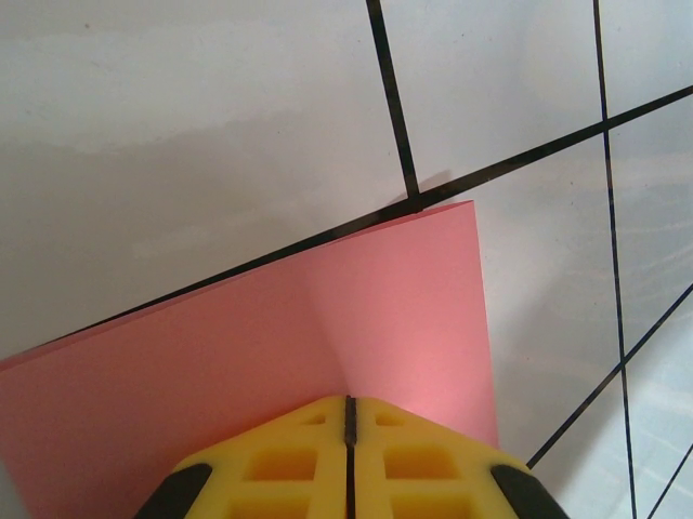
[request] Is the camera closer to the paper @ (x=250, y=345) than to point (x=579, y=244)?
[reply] Yes.
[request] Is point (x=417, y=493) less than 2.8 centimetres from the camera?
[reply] No.
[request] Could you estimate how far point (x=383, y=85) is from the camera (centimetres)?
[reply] Around 9 centimetres.
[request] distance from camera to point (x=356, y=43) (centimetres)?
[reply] Looks like 9 centimetres.
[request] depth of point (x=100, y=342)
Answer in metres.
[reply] It's 0.07 metres away.
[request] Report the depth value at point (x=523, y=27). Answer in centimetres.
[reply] Somewhere near 12 centimetres.
